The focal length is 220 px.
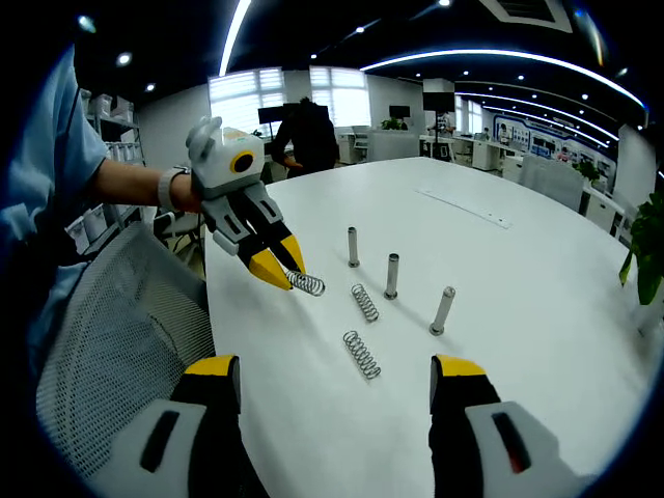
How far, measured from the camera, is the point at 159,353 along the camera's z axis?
179mm

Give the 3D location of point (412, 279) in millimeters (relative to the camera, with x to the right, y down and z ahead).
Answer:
(105, 32, 288)

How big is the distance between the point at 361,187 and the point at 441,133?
161.46 inches

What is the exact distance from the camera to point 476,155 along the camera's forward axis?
12.997 ft

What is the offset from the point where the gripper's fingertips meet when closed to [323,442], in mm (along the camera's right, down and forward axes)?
(-15, 89, 4)

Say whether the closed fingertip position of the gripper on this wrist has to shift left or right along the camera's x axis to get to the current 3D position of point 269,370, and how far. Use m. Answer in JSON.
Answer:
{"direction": "left", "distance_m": 0.071}

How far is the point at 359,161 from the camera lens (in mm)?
4089

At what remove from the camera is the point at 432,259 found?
12.57 inches

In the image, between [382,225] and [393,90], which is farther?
[393,90]

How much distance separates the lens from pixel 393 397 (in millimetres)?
159

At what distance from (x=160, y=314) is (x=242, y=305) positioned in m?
0.125

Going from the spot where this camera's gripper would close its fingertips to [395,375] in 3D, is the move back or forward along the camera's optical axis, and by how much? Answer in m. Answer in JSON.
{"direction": "forward", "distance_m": 0.053}

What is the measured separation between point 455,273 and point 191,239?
7.703 ft

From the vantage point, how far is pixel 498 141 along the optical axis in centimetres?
421.6

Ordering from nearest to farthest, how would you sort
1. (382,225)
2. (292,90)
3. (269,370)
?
(269,370), (382,225), (292,90)

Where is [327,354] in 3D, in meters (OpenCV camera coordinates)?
(-0.009, 0.099, 0.206)

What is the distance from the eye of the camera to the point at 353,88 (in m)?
4.093

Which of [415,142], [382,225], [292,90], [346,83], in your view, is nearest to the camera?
[382,225]

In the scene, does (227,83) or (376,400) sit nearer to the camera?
(376,400)

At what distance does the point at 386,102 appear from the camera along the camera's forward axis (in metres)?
4.571

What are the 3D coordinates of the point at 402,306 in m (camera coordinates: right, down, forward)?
(0.079, 0.060, 0.249)

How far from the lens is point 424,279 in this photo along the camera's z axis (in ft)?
0.931

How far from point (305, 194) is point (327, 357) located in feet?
1.735

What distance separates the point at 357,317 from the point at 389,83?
20.839ft

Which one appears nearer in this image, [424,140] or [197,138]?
[197,138]

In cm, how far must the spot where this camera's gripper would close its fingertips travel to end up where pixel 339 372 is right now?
7.8

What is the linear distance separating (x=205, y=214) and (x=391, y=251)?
274mm
